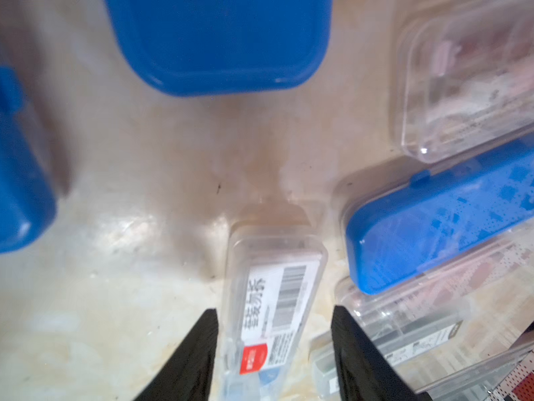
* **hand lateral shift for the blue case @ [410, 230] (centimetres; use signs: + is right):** 6.3
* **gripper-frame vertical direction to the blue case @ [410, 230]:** up
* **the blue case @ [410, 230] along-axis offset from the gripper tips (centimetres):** 2.2
